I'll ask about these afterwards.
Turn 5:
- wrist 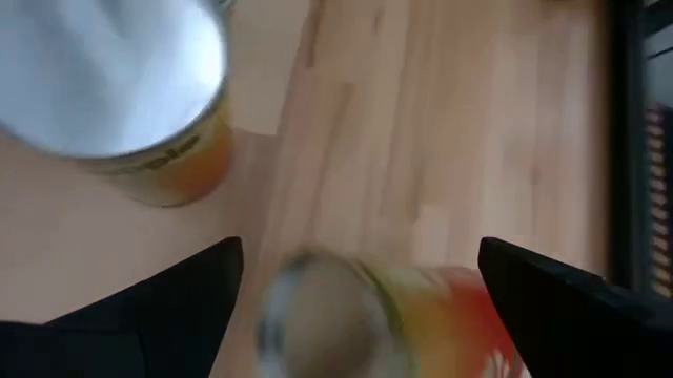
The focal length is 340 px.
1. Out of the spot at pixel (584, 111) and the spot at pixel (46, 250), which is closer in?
spot at pixel (46, 250)
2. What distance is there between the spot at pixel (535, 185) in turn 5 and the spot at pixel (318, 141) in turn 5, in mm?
162
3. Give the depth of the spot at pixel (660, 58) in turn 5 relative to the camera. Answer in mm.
276
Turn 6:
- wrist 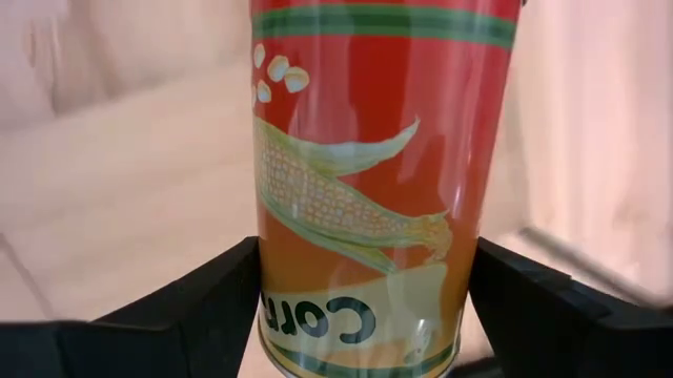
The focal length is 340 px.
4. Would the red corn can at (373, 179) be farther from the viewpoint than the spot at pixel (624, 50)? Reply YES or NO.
NO
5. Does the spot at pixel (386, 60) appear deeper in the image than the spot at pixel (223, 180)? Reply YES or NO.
NO
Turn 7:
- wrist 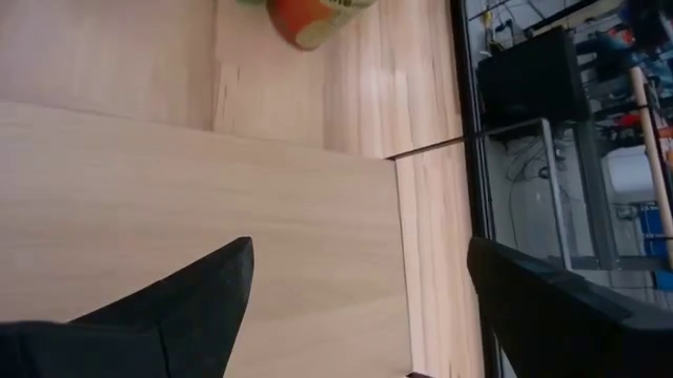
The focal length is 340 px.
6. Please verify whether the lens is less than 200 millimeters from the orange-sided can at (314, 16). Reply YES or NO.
NO
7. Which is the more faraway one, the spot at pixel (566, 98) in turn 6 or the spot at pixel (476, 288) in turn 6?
spot at pixel (566, 98) in turn 6
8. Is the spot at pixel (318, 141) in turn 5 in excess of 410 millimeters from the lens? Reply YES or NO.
NO
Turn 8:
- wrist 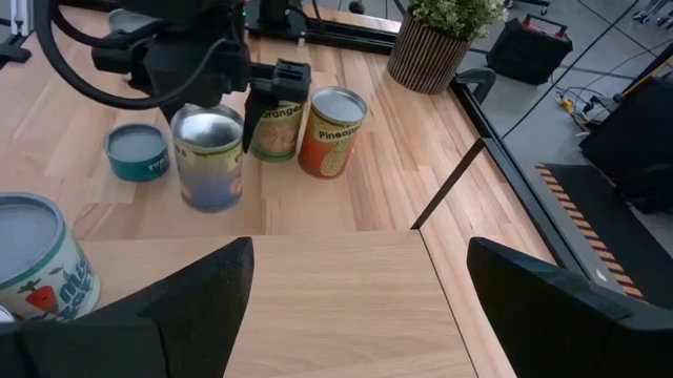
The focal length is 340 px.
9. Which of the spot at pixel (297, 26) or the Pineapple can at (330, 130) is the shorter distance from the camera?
Pineapple can at (330, 130)
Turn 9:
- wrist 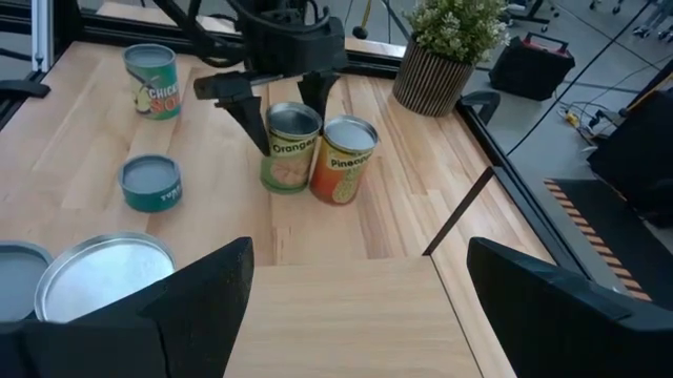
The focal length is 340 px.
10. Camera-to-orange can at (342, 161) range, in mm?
409
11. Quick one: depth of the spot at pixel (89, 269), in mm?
205
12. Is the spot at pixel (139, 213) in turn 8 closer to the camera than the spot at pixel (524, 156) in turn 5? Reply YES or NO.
NO
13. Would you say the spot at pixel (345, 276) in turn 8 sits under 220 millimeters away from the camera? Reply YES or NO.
NO
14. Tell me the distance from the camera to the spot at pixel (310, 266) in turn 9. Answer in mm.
338
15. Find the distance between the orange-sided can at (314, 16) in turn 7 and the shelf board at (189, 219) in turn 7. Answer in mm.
206
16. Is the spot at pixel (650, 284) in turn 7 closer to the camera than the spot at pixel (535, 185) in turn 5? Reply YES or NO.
NO
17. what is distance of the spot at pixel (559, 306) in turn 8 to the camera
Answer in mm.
70
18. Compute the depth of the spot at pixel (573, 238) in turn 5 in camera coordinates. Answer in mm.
246
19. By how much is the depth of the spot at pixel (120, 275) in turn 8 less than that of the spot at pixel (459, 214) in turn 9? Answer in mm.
57
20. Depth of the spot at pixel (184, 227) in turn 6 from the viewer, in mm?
270
